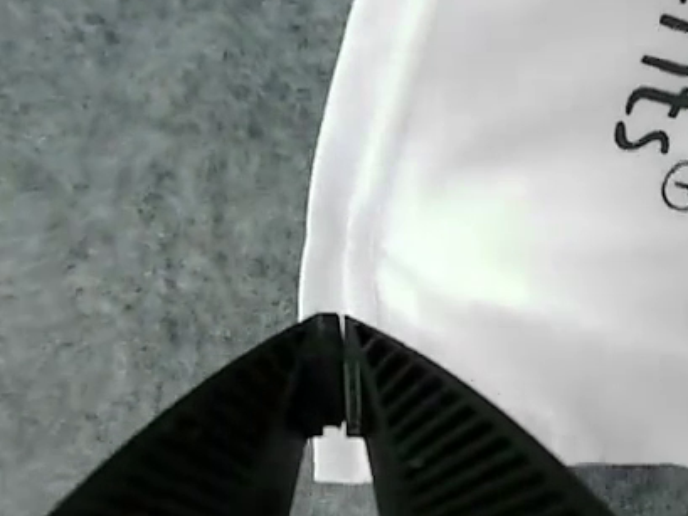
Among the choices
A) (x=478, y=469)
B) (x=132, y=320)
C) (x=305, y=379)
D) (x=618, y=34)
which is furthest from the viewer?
(x=132, y=320)

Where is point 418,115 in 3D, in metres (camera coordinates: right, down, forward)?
(0.016, -0.031, 0.163)

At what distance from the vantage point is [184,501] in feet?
0.295

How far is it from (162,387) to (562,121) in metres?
0.118

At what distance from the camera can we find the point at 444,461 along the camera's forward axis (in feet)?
0.312

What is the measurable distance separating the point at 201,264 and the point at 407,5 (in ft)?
0.253

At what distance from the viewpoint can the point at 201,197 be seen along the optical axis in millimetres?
177

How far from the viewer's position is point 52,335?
0.194 m

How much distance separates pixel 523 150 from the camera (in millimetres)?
166

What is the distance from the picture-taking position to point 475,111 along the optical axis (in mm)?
162

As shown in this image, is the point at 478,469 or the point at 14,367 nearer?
the point at 478,469

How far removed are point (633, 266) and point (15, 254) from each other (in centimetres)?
14.4

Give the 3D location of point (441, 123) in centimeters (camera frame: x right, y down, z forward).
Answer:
(2.1, -2.9, 16.4)

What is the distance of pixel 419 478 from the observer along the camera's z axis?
93mm

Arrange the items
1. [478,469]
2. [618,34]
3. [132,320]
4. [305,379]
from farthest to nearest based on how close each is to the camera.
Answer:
[132,320] → [618,34] → [305,379] → [478,469]

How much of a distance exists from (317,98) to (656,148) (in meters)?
0.076

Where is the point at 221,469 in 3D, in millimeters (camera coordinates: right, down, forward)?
(-15, 26, 95)

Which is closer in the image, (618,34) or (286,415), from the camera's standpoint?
(286,415)

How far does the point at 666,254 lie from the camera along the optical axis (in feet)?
0.569

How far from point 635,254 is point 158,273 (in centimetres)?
11.1

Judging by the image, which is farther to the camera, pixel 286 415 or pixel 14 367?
pixel 14 367

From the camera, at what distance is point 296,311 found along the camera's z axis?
0.188 m
